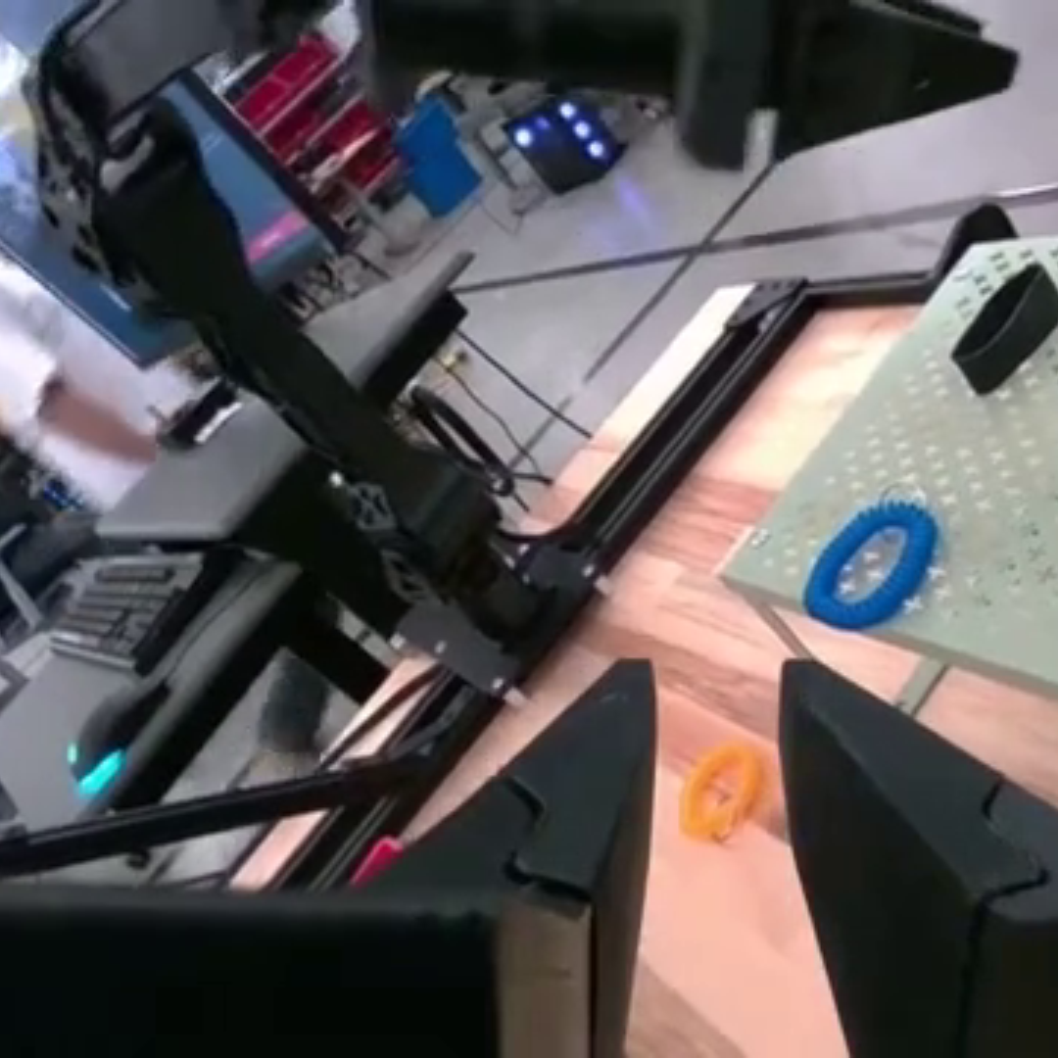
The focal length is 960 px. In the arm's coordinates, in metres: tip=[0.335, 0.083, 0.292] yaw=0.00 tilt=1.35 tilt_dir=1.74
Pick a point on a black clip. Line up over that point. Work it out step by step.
Black clip: pixel (1006, 327)
Going straight down, the gripper lands: right of the image
Offset right in the image: about 0.063 m (measured in the arm's xy plane; from this camera angle, the point appears left of the landing spot)
Offset up in the image: about 0.284 m
Image right, in the arm's axes = (cos(yaw), sin(yaw)) = (cos(0.00), sin(0.00)) = (1.000, 0.000)
Image up, in the arm's axes = (-sin(yaw), cos(yaw)) = (0.000, 1.000)
Move = offset right * image right + offset up * image up = 0.063 * (1.000, 0.000) + 0.284 * (0.000, 1.000) = (0.063, 0.284) m
Goal = tip + move = (0.335, 0.083) + (0.063, 0.284) = (0.398, 0.367) m
Length of the move = sqrt(0.063^2 + 0.284^2) = 0.291 m
Lined up before moving (within 0.02 m)? 0.291 >= 0.02, so no
